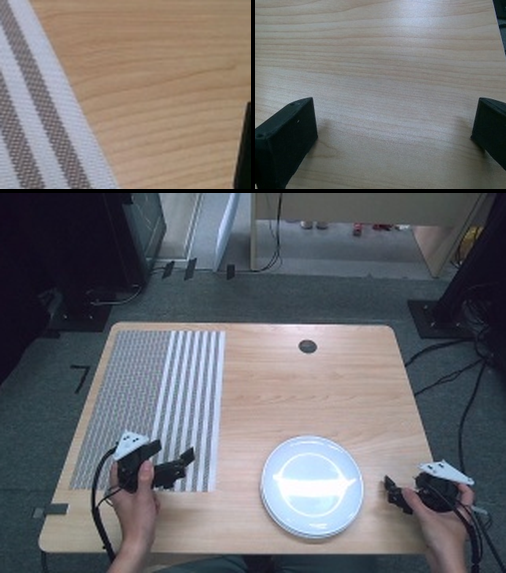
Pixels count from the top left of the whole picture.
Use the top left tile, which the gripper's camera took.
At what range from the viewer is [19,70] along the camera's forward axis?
0.21 meters

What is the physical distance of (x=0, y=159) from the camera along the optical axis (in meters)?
0.17

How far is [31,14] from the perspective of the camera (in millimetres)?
248

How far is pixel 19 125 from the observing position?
192mm

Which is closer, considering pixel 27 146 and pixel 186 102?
pixel 27 146

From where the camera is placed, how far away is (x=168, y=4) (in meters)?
0.33

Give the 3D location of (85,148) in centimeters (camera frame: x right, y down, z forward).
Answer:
(-2.0, 2.7, 20.4)

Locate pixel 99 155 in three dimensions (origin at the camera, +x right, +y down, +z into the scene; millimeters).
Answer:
(-14, 30, 205)

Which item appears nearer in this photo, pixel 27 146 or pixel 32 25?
pixel 27 146

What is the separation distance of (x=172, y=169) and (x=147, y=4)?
0.466 ft

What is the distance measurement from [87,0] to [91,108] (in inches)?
3.78

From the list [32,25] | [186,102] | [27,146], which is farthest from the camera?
[186,102]

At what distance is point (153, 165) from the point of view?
22.0cm

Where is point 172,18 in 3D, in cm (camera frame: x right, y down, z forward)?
(3.3, -5.7, 32.3)

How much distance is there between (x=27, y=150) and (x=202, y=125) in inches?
4.58

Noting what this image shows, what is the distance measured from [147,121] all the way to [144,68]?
0.04 meters

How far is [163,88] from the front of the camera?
0.866 feet

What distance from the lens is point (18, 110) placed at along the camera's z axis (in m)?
0.20

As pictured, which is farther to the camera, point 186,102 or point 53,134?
point 186,102

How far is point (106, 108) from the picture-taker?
229 mm

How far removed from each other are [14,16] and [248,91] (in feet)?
0.56

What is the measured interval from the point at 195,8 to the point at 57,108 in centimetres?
18.1

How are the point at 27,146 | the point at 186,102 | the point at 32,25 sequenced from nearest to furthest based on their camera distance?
the point at 27,146, the point at 32,25, the point at 186,102
